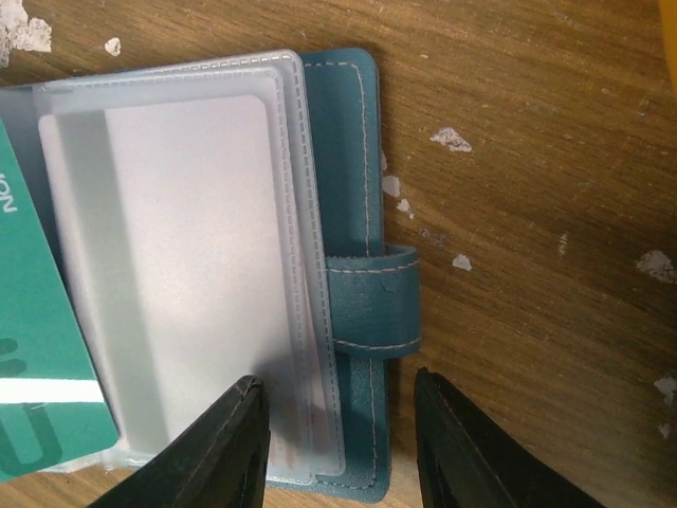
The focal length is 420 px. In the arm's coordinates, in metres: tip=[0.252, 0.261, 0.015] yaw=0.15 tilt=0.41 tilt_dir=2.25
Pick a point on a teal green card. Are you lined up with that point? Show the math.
Teal green card: pixel (37, 350)
Going straight down, the gripper lands at: (342, 397)
Error right in the image ≈ -0.072 m
Error up in the image ≈ 0.010 m
Image right, in the arm's axes = (cos(yaw), sin(yaw)) = (cos(0.15), sin(0.15)) = (0.989, 0.149)
Image up, in the arm's axes = (-sin(yaw), cos(yaw)) = (-0.149, 0.989)
Move = error right × image right + error up × image up = -0.072 × (0.989, 0.149) + 0.010 × (-0.149, 0.989) = (-0.073, -0.001) m
Target = tip + move = (0.252, 0.261) + (-0.073, -0.001) = (0.179, 0.260) m
Distance to move = √((-0.073)² + (-0.001)²) = 0.073 m
Lined up (within 0.02 m)? 0.073 ≥ 0.02, so no
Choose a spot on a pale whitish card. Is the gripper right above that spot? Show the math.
Pale whitish card: pixel (181, 275)
Going straight down, the gripper lands at: (342, 397)
Error right in the image ≈ -0.033 m
Error up in the image ≈ 0.029 m
Image right, in the arm's axes = (cos(yaw), sin(yaw)) = (cos(0.15), sin(0.15)) = (0.989, 0.149)
Image up, in the arm's axes = (-sin(yaw), cos(yaw)) = (-0.149, 0.989)
Move = error right × image right + error up × image up = -0.033 × (0.989, 0.149) + 0.029 × (-0.149, 0.989) = (-0.037, 0.024) m
Target = tip + move = (0.252, 0.261) + (-0.037, 0.024) = (0.215, 0.285) m
Distance to move = √((-0.037)² + 0.024²) = 0.044 m
Lined up (within 0.02 m)? 0.044 ≥ 0.02, so no
